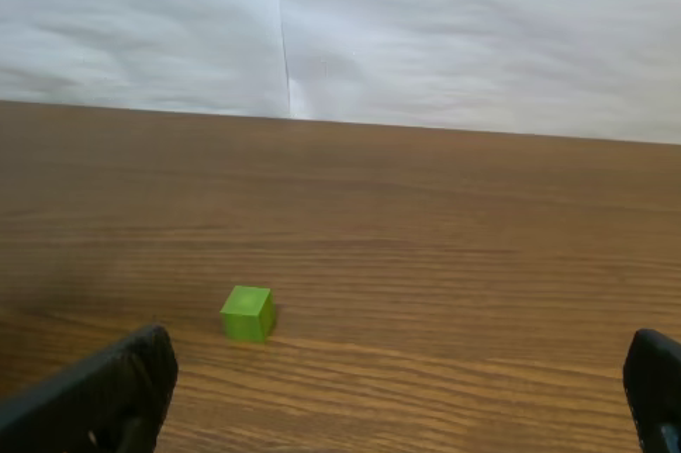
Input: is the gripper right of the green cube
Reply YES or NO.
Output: YES
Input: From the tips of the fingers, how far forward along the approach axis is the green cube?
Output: 0.165 meters
